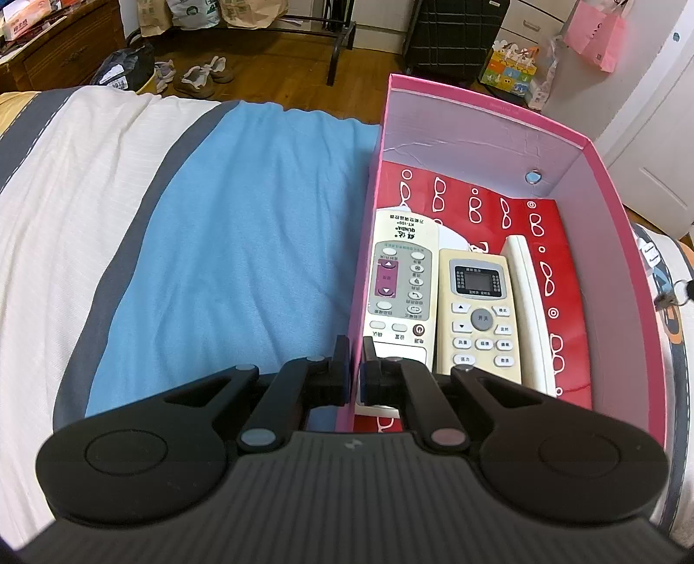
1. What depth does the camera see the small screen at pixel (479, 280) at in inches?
About 8.4 in from the camera.
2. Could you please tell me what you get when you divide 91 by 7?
Dividing 91 by 7 gives 13.
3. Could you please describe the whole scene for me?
A black two-jawed gripper is positioned over a bed with blue, white and grey striped bedding, where an open box with pink edges holds some remote controls. Beyond the bed there is a wooden floor with shoes, bags and some furniture.
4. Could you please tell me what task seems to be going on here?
The gripper seems to be handling remote controls in an open box, either putting them in or taking them out.
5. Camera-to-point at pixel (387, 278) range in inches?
Roughly 8.3 in from the viewpoint.
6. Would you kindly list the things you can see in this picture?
I can see a black gripper, a pink-edged box, remote controls, striped bedding, shoes, several bags, a wooden cabinet and a wooden floor.
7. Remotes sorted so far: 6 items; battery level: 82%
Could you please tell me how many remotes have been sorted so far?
6 items
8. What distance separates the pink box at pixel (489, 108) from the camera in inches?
Approximately 9.5 in.
